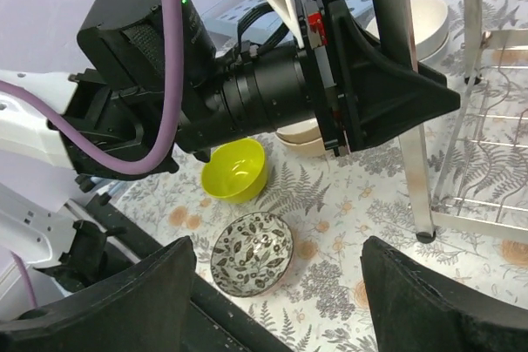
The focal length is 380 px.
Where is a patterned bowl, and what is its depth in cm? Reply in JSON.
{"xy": [253, 247], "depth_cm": 53.6}
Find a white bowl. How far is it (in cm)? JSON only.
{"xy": [430, 19], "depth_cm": 53.9}
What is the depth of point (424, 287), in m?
0.092
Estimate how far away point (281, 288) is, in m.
0.500
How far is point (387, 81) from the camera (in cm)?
24.8
